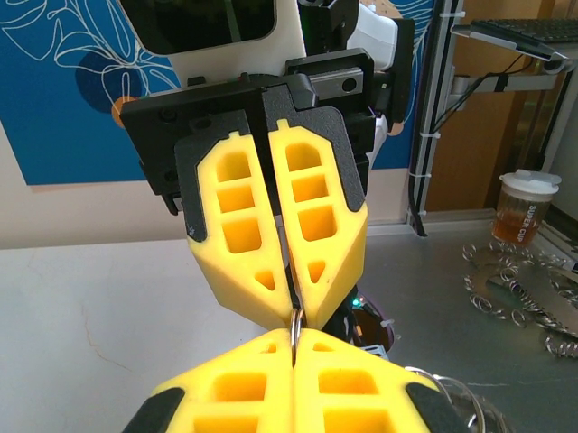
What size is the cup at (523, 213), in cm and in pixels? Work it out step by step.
Real size ≈ 14.3 cm
Edge pixels: (518, 244), (532, 172)
Apparent size = √((532 - 518)² + (244 - 172)²) = 73 px
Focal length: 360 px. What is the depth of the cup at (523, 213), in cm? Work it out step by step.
Depth = focal length · real size / apparent size = 360 · 14.3 / 73 = 70.5 cm
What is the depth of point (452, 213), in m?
0.816
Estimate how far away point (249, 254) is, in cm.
10.2
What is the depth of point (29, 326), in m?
0.541
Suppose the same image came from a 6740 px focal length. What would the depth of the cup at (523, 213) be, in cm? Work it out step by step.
Depth = focal length · real size / apparent size = 6740 · 14.3 / 73 = 1320.3 cm
